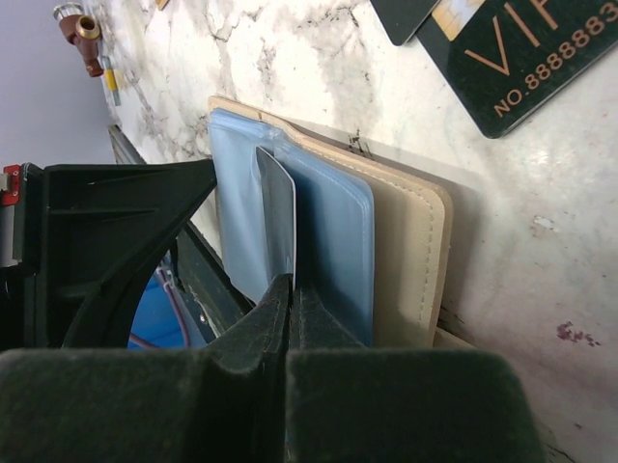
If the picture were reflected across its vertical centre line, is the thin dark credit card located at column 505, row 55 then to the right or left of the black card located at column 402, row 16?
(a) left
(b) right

(a)

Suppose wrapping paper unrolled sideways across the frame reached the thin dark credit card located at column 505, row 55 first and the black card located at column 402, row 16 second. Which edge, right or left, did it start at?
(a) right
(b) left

(a)

